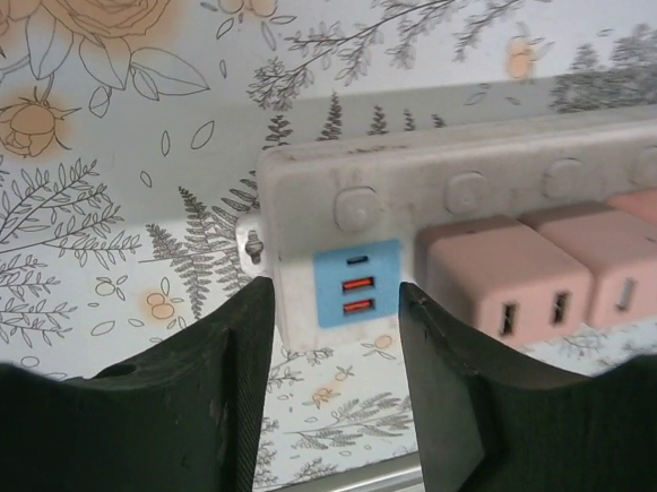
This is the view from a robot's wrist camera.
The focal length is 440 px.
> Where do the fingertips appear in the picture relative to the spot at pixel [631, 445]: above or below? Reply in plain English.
The fingertips appear above the spot at pixel [631, 445] in the picture.
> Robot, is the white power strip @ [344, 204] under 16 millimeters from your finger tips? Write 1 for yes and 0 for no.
0
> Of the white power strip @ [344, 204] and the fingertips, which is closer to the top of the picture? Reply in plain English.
The white power strip @ [344, 204] is nearer the top of the picture than the fingertips.
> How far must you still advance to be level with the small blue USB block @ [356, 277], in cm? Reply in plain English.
Measured along the approach axis, the fingertips are short of the small blue USB block @ [356, 277] by 1.3 centimeters.
